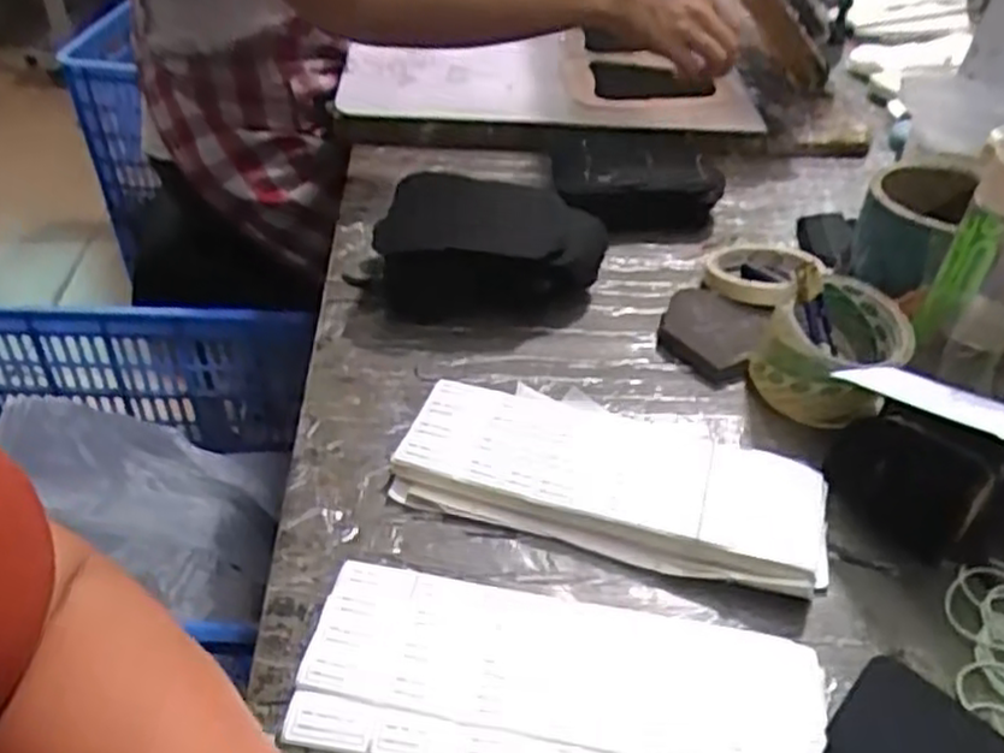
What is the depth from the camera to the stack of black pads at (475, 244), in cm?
69.3
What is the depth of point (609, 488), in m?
0.540
